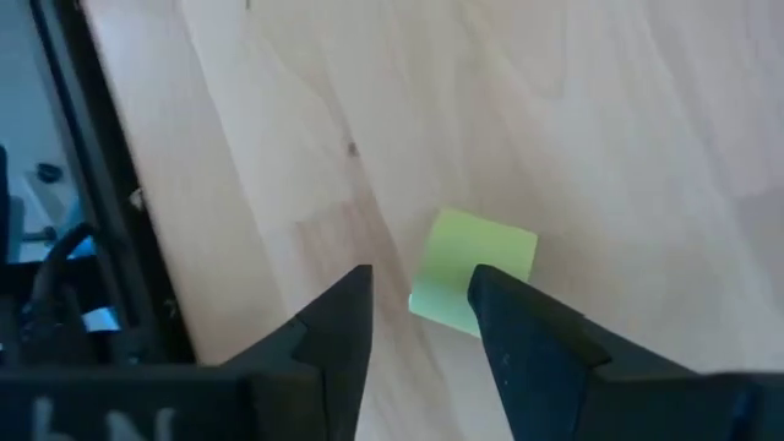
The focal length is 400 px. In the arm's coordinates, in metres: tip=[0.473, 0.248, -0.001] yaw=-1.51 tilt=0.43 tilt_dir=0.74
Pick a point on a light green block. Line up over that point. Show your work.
Light green block: pixel (482, 250)
Where the gripper would land: (430, 288)
Offset right in the picture ≈ 0.014 m
Offset up in the picture ≈ 0.010 m
Picture right, in the arm's axes = (cos(yaw), sin(yaw)) = (cos(-1.51), sin(-1.51)) = (0.061, -0.998)
Picture up, in the arm's axes = (-sin(yaw), cos(yaw)) = (0.998, 0.061)
Move = offset right × picture right + offset up × picture up = 0.014 × (0.061, -0.998) + 0.010 × (0.998, 0.061) = (0.011, -0.013) m
Goal = tip + move = (0.473, 0.248) + (0.011, -0.013) = (0.484, 0.235) m
Distance to move = √(0.011² + (-0.013)²) = 0.017 m
Lined up to begin with (within 0.02 m)? 0.017 < 0.02, so yes
